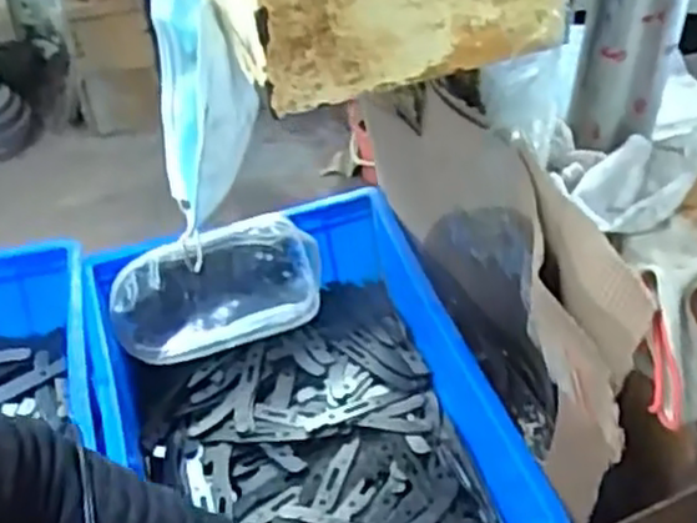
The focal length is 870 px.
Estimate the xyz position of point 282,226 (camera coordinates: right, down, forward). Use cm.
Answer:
(-6.2, -3.3, 82.4)

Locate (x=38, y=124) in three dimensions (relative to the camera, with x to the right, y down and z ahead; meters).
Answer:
(-0.792, -0.349, 2.264)

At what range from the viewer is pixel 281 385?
81.1cm

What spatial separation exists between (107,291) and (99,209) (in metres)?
1.254

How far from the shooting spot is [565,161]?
592 millimetres

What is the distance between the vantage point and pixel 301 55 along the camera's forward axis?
0.482m

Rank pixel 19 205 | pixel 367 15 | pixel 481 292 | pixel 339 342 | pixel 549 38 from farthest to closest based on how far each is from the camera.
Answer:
pixel 19 205 → pixel 339 342 → pixel 481 292 → pixel 549 38 → pixel 367 15

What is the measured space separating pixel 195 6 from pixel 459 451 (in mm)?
402

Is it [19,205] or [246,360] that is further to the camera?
[19,205]

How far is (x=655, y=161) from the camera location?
58.4 centimetres

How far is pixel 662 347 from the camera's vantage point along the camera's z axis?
49.2 cm

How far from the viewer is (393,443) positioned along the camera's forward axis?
0.734 metres

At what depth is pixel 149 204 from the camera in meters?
1.960

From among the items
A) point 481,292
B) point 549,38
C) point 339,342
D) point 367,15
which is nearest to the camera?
point 367,15

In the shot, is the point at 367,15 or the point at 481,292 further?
the point at 481,292

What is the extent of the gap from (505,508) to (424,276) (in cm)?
21.6

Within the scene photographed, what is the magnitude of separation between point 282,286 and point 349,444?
170mm

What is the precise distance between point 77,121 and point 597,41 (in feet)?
5.837

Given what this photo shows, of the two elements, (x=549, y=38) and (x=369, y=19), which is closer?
(x=369, y=19)

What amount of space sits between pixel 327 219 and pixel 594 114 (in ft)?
0.988

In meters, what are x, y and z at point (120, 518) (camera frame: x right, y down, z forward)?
(-0.089, 0.100, 0.341)

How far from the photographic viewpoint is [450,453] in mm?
716

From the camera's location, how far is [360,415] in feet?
2.493
